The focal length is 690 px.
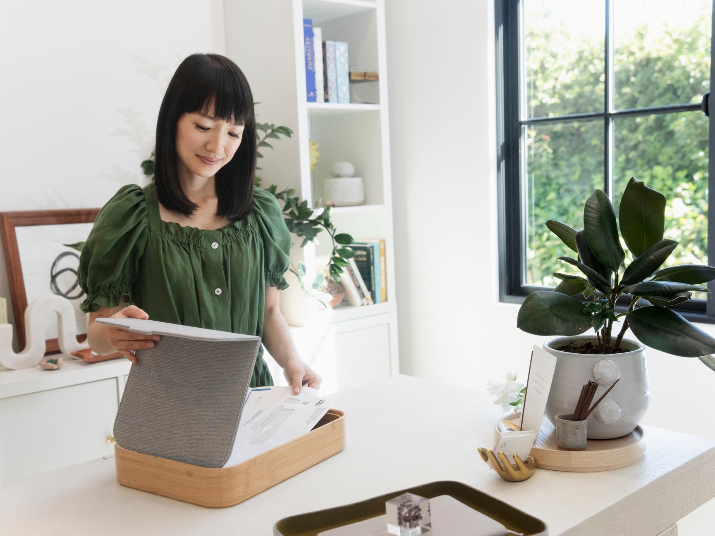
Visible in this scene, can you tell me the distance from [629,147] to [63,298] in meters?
2.04

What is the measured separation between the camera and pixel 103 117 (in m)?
2.51

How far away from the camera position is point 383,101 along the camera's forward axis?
9.33ft

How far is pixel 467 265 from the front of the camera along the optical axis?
293 centimetres

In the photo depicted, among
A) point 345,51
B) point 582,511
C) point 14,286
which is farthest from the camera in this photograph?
point 345,51

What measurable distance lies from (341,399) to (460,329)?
1.52m

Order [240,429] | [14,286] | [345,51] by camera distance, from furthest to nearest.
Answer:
[345,51] → [14,286] → [240,429]

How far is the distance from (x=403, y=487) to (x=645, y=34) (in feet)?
6.65

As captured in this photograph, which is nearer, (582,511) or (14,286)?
(582,511)

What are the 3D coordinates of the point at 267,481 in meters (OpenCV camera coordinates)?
(-0.14, 0.34, 1.10)

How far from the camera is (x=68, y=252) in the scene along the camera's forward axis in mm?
2365

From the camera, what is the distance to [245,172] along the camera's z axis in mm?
1578

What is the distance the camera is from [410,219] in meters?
3.13

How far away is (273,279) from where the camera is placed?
164cm

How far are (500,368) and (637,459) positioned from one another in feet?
5.61

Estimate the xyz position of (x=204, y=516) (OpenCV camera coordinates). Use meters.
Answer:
(-0.22, 0.36, 1.02)

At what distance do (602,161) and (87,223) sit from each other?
6.24 ft

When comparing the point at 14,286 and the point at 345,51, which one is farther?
the point at 345,51

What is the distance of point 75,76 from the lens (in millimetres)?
2447

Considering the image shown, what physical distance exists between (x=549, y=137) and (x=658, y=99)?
1.50 ft

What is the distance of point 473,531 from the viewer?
2.71 feet

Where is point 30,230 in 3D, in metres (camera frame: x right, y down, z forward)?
(-1.08, -0.12, 2.31)
